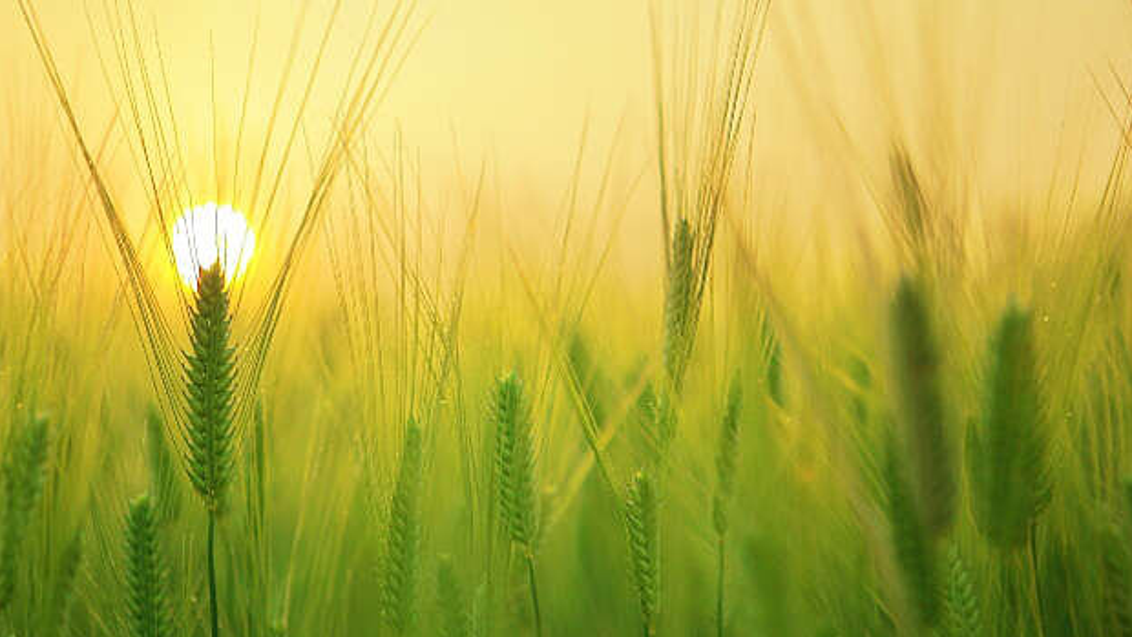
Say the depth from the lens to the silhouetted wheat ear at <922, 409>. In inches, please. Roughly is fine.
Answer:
about 13 in
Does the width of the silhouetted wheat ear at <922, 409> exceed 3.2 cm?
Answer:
no
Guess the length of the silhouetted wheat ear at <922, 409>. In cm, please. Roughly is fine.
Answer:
about 8 cm
